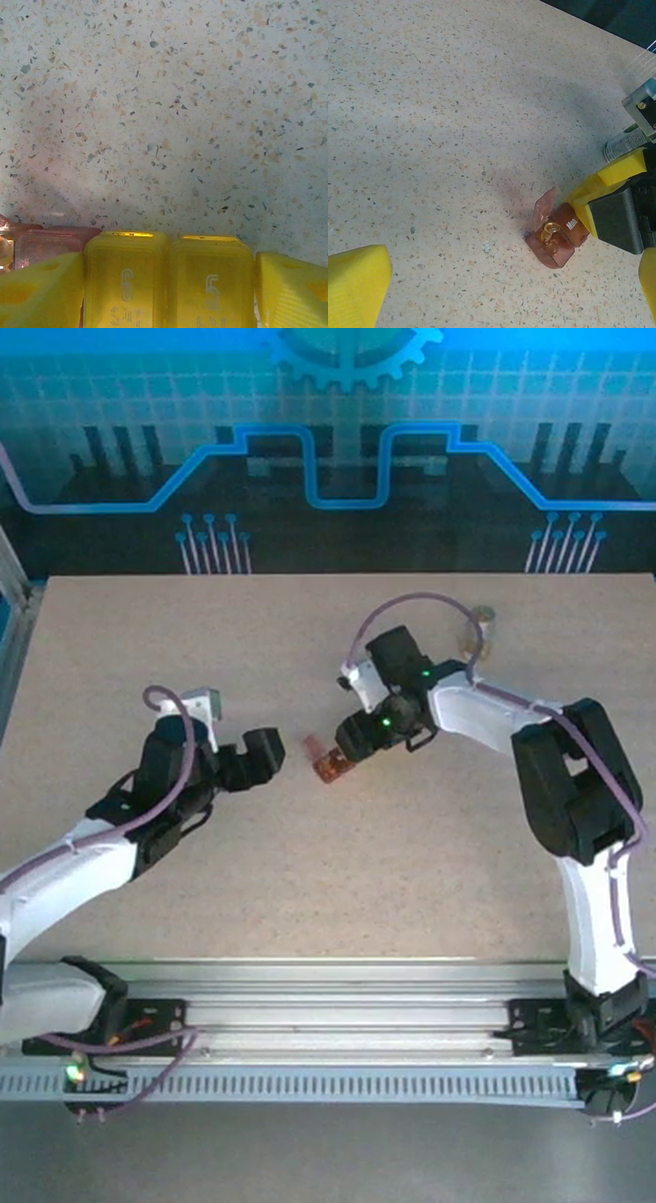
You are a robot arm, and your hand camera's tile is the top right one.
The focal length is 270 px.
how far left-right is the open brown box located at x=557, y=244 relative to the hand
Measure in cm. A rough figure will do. Right by 4 cm.
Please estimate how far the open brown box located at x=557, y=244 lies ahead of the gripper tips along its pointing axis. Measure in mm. 115 mm.
